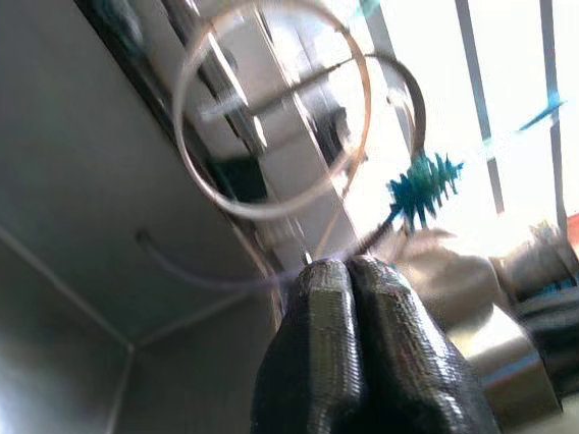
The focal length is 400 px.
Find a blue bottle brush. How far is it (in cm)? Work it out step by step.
Pixel: (423, 185)
Edge pixels: (397, 216), (448, 158)
Span in pixels = sqrt((448 - 397)^2 + (216 - 158)^2) = 77 px
Actual span: about 7.7 cm
Depth = focal length * actual span / span in pixels = 400 * 7.7 / 77 = 40.0 cm
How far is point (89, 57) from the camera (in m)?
0.379
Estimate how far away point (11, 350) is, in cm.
40.5
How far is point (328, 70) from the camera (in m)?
0.444
